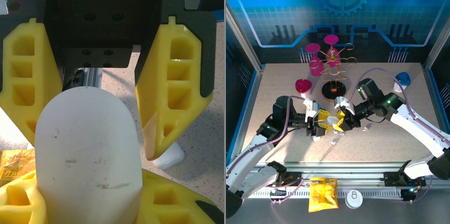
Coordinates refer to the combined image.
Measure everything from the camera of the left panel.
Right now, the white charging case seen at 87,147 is 3 cm from the gripper tips.
